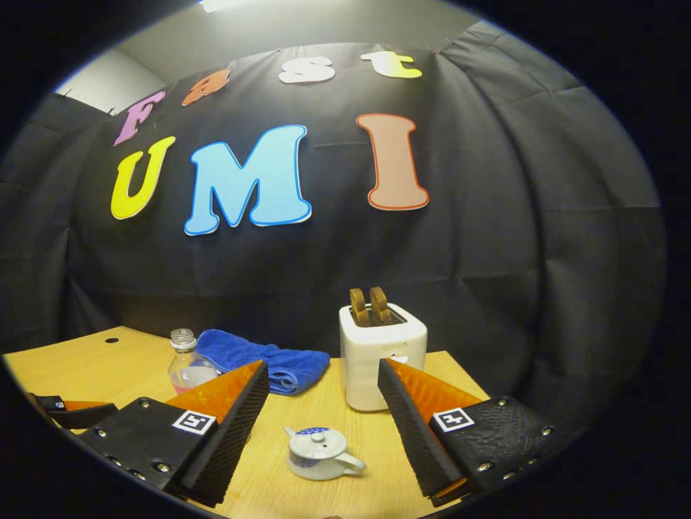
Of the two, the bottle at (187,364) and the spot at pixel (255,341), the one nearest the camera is the bottle at (187,364).
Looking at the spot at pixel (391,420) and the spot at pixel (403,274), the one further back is the spot at pixel (403,274).
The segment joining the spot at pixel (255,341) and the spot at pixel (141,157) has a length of seventy-nine centimetres.
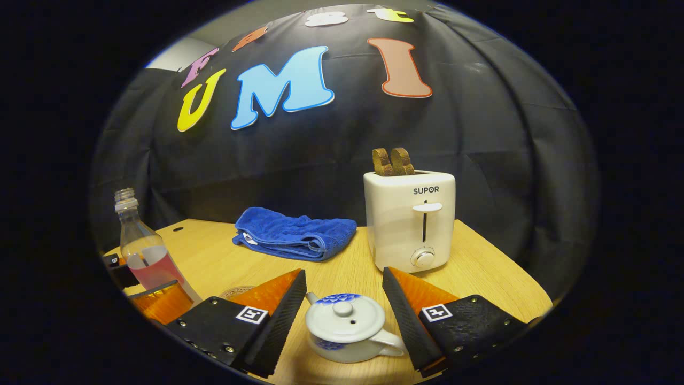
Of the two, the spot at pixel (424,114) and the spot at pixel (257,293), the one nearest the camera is the spot at pixel (257,293).
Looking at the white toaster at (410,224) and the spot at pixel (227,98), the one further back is the spot at pixel (227,98).
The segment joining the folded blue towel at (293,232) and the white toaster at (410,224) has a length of twenty-five centimetres.
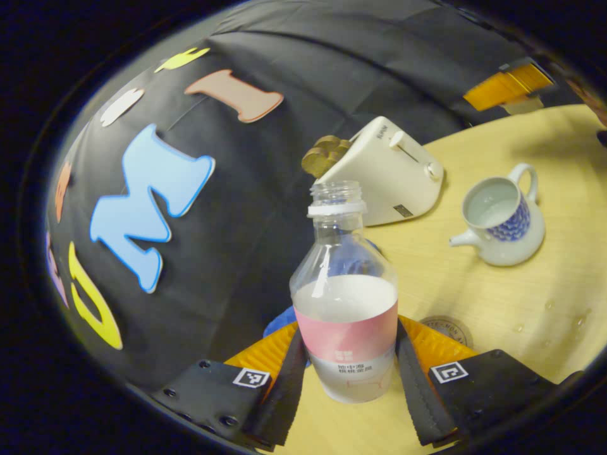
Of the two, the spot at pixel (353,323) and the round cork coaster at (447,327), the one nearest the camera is the spot at pixel (353,323).
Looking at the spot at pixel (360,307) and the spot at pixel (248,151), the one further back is the spot at pixel (248,151).
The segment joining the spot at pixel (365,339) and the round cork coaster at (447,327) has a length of fourteen centimetres.
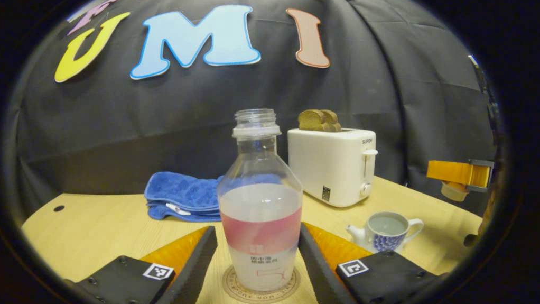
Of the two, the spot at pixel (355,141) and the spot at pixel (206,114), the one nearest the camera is the spot at pixel (355,141).
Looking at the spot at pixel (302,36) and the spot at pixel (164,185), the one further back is the spot at pixel (302,36).
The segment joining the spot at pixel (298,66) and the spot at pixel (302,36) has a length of fourteen centimetres.
